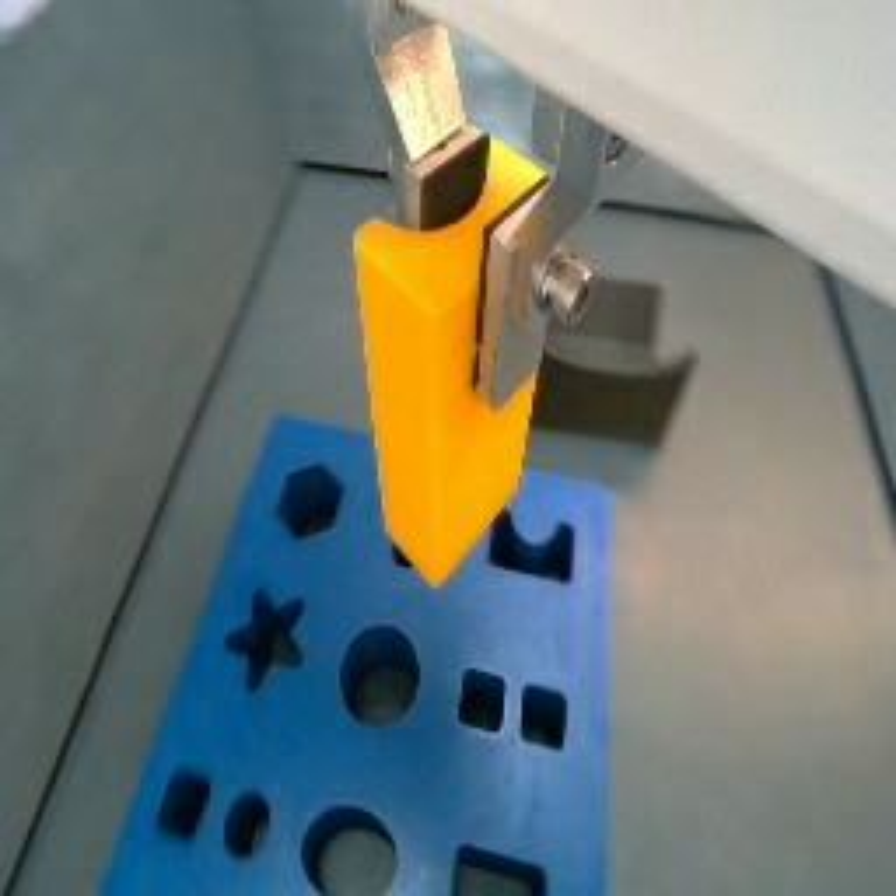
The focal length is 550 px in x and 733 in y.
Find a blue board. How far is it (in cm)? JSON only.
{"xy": [484, 754], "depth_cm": 27.9}
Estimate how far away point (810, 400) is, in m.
0.45
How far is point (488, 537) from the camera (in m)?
0.34
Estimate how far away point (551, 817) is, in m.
0.27
